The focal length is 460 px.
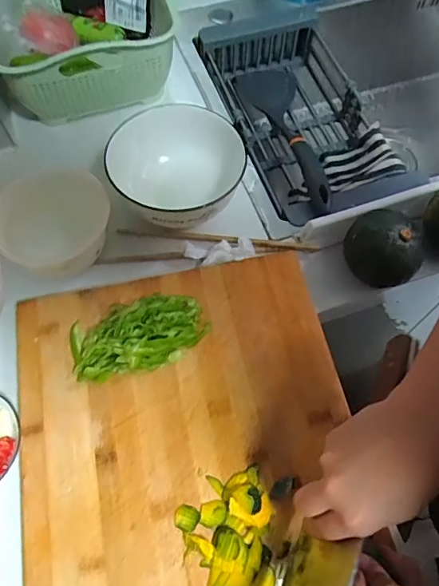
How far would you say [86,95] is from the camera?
0.576m

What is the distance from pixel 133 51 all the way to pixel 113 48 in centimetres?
2.6

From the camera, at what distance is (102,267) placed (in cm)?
52.3

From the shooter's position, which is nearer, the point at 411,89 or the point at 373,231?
the point at 373,231

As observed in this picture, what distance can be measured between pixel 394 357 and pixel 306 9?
0.757 metres

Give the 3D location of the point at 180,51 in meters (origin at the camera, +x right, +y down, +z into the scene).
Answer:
(-0.057, -0.357, 0.685)

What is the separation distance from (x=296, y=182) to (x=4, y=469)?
517 millimetres

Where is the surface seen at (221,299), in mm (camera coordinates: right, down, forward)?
(2, 7, 488)

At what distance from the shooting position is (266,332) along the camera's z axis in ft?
1.556

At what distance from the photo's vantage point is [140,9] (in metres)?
0.626

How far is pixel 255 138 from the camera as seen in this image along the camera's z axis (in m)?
0.714

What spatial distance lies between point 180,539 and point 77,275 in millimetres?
287

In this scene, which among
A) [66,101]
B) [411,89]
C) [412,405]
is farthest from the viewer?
[411,89]

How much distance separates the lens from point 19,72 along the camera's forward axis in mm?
514

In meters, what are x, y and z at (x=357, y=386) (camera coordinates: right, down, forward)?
(0.341, 0.231, 1.141)

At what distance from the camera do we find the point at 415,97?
0.920 m

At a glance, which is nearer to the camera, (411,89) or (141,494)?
(141,494)

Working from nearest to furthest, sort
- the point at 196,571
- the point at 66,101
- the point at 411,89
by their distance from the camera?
the point at 196,571 → the point at 66,101 → the point at 411,89

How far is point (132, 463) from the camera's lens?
0.418 metres

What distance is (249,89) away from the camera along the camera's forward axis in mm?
770

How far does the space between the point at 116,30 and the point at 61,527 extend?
60.6 cm

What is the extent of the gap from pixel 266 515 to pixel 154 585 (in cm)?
10.7

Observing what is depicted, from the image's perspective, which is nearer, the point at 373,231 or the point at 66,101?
the point at 373,231
